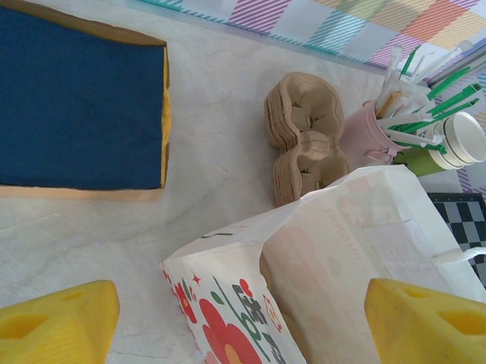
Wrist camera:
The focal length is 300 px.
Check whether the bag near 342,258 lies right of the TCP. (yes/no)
Yes
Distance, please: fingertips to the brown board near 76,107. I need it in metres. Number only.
0.331
